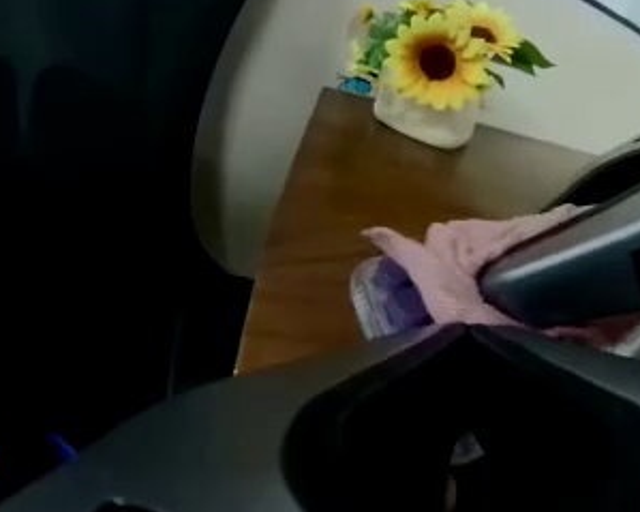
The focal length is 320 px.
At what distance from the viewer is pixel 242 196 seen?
56.4cm

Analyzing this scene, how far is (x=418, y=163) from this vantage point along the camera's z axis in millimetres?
294

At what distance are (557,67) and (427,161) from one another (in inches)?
13.34

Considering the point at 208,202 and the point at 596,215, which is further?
the point at 208,202

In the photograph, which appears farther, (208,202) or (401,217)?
(208,202)

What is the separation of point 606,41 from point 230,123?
2.123 ft

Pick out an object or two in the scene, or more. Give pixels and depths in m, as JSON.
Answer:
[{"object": "pale purple calculator", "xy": [390, 300], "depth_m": 0.140}, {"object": "pink cloth", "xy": [444, 260], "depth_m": 0.123}]

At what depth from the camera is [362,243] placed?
203 mm

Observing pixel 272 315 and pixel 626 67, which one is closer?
pixel 272 315

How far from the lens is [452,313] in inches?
4.66

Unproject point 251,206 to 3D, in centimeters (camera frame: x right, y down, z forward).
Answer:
(-11.6, -7.9, 57.5)

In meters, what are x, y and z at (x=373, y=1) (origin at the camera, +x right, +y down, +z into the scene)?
(0.044, -0.336, 0.351)

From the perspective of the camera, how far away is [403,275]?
5.65 inches

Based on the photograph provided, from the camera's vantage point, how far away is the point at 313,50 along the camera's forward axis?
40.5 cm

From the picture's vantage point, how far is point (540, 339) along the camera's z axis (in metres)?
0.080

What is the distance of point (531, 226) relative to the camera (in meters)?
0.102

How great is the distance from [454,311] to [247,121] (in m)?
0.455

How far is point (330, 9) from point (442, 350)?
447mm
